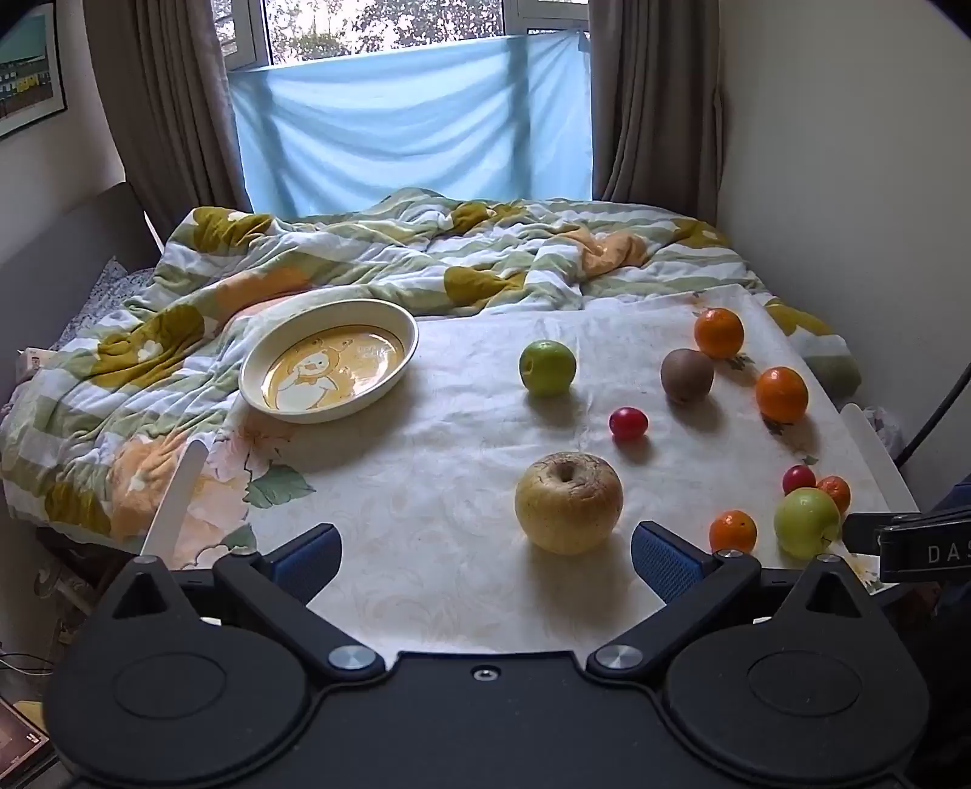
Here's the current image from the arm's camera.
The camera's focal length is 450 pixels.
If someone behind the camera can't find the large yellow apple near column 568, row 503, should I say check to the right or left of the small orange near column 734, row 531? left
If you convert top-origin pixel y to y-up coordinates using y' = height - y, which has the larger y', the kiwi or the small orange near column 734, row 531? the kiwi
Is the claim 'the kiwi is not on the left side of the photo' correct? yes
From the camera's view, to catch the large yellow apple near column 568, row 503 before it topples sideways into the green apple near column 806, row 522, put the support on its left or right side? right
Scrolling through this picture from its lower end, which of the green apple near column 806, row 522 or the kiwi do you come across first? the green apple
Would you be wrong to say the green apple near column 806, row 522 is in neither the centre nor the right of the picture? yes
